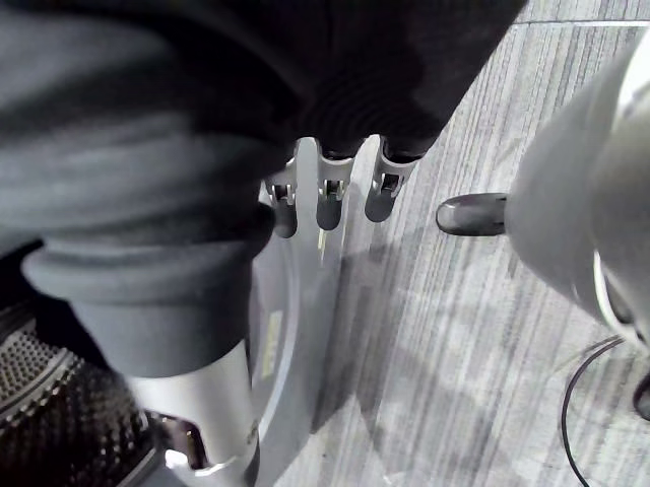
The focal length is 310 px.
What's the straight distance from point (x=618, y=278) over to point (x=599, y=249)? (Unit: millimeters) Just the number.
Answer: 17
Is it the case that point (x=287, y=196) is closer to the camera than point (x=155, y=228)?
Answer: no
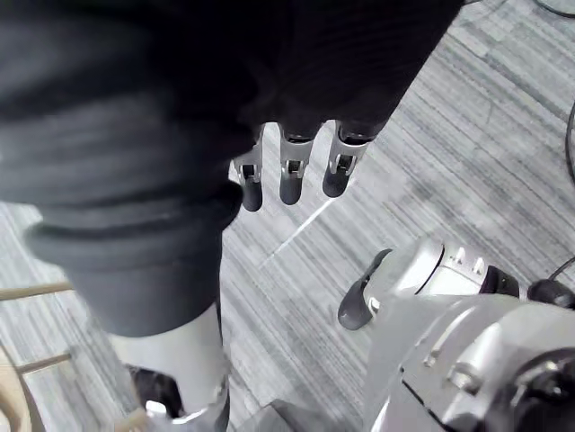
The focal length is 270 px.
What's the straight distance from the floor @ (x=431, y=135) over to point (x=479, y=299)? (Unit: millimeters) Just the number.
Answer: 537
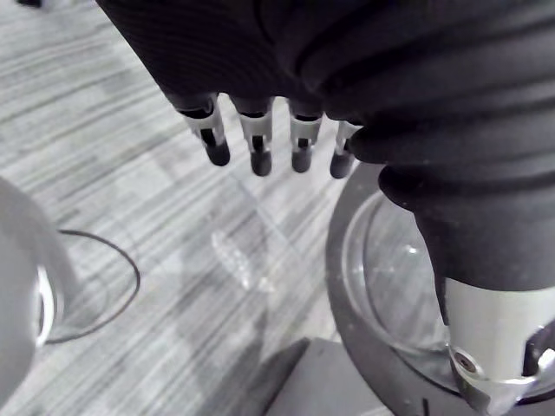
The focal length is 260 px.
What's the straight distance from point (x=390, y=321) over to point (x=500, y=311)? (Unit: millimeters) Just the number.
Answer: 294
